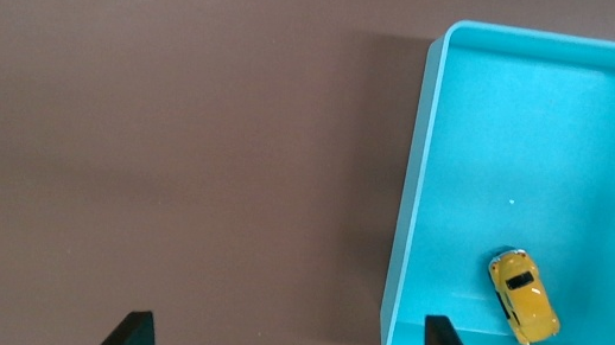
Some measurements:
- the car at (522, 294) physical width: 4 centimeters
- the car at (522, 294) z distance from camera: 46 centimeters
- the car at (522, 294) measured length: 10 centimeters
